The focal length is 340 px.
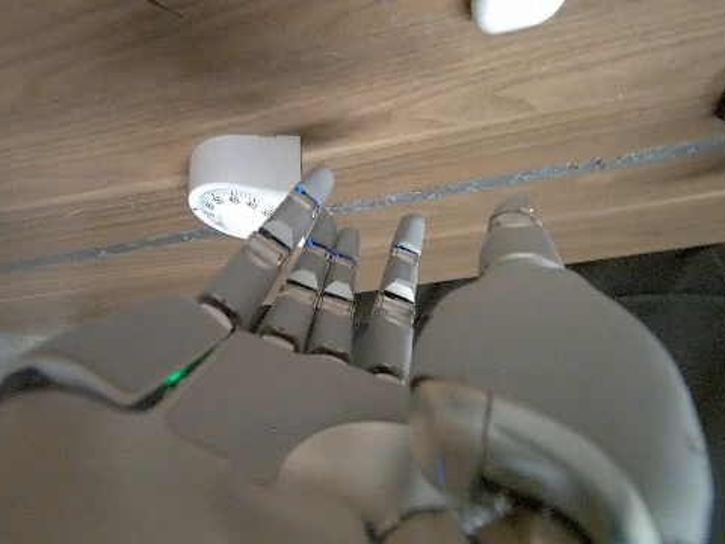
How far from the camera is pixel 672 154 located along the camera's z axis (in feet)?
1.035

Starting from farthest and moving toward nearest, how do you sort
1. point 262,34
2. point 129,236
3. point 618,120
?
point 129,236 > point 618,120 > point 262,34

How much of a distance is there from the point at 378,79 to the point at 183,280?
1.217 ft

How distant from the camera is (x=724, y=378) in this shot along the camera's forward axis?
52.1 cm

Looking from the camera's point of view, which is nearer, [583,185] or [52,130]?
[52,130]

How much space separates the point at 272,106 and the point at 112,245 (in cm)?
25.7

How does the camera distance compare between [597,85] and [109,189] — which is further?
[109,189]

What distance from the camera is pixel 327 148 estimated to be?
0.848 ft

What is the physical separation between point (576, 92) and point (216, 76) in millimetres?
235

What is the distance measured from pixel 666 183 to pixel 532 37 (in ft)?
0.910

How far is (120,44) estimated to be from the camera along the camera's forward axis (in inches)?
6.86

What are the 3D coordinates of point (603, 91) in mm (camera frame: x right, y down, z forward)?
(166, -114, 239)

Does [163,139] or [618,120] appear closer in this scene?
[163,139]

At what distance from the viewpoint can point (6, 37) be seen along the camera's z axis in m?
0.165

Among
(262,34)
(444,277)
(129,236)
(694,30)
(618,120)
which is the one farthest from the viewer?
(444,277)

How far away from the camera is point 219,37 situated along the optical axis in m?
0.177

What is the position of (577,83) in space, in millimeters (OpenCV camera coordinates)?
(143, -115, 231)

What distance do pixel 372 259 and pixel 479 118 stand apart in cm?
23.8

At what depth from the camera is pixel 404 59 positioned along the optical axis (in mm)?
201

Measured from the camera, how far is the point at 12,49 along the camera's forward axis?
17.0 centimetres

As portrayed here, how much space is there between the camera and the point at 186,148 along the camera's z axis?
242 mm

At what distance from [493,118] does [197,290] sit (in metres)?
0.439

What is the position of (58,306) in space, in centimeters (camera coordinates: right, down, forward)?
(-45.6, 4.8, 48.9)
